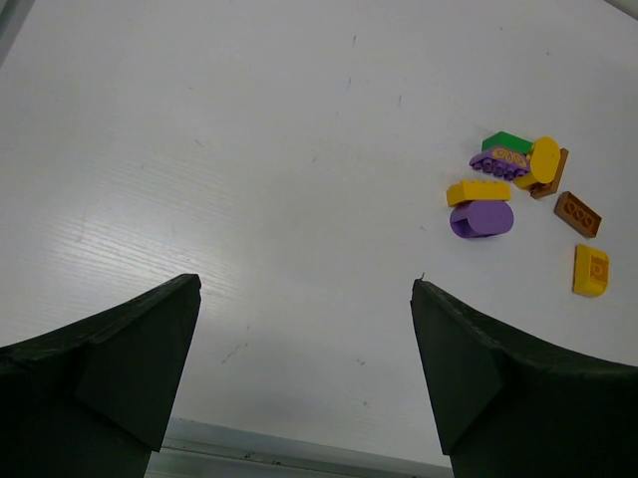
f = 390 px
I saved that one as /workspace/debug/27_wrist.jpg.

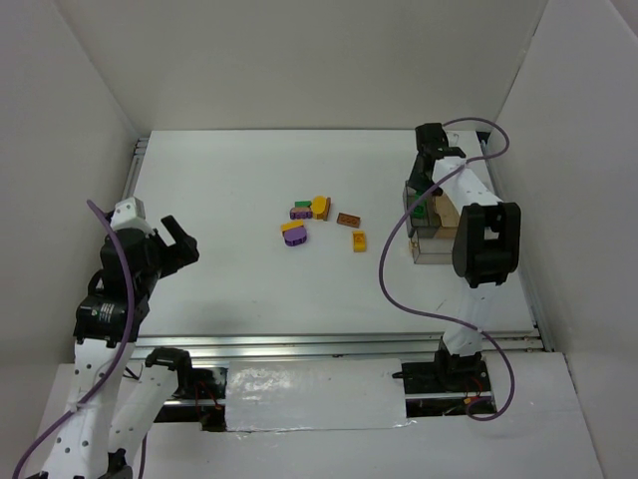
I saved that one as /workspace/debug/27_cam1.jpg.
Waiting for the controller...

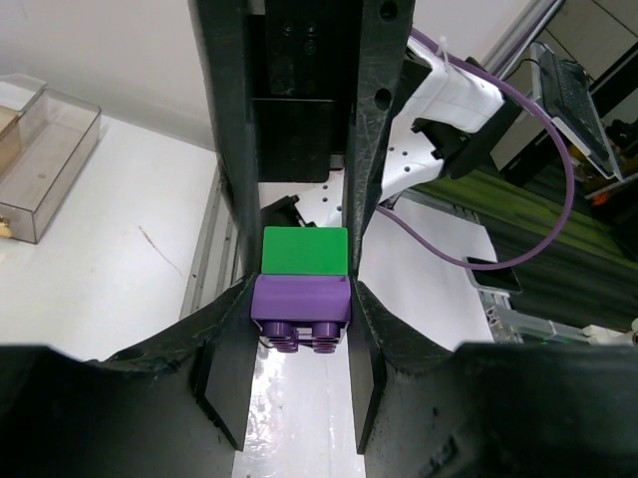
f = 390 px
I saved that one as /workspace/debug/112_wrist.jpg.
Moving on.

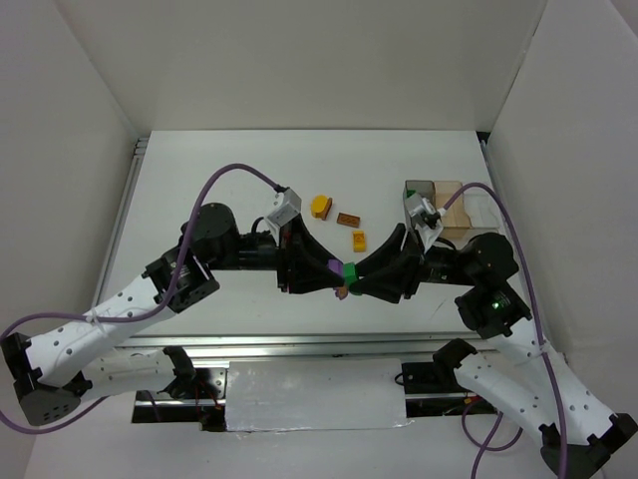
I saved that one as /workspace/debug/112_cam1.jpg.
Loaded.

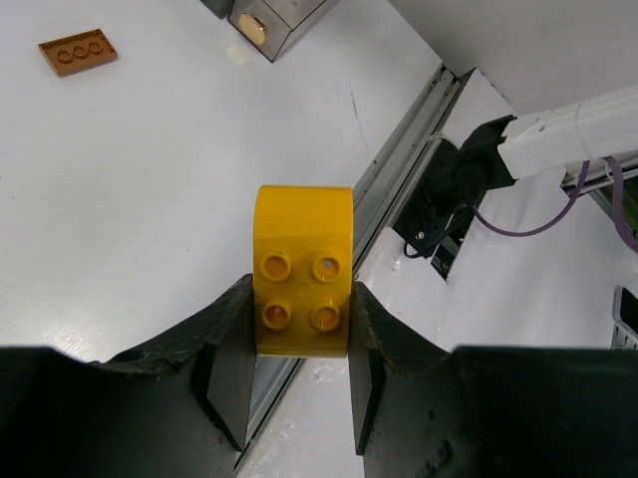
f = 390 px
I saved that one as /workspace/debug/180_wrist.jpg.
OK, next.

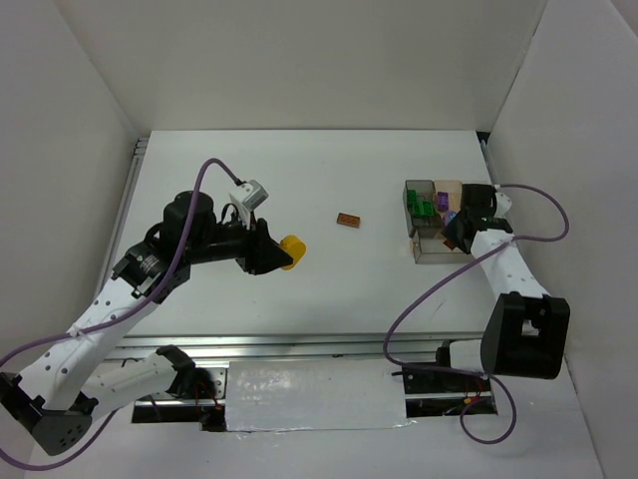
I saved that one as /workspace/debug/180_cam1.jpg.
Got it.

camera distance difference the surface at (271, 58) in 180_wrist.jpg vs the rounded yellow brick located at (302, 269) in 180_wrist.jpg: 381 mm
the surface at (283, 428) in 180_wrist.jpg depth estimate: 90 mm
